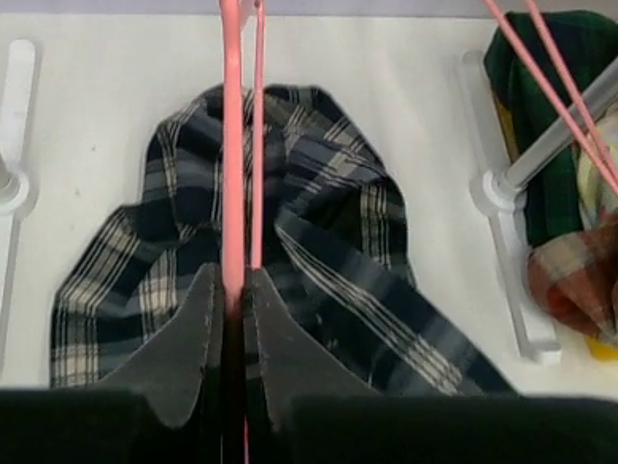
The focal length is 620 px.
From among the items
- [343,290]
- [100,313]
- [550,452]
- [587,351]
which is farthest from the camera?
[587,351]

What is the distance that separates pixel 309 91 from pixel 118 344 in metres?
0.34

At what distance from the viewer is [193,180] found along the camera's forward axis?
0.58m

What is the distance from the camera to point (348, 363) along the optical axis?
1.658ft

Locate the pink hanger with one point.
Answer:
(231, 131)

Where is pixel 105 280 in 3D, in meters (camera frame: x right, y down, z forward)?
(-0.196, 0.047, 0.584)

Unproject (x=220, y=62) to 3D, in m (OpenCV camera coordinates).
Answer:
(-0.103, -0.196, 0.701)

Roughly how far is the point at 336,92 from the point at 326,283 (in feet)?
0.96

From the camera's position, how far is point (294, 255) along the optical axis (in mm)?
504

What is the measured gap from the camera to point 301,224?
506 mm

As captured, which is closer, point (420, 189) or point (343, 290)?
point (343, 290)

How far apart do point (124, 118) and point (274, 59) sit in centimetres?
18.9

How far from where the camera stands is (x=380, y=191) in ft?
1.85

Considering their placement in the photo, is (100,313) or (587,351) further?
(587,351)

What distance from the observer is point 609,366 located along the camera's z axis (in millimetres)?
655

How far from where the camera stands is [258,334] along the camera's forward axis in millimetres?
98

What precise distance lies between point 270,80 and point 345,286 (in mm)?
307

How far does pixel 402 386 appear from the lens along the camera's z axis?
0.48m
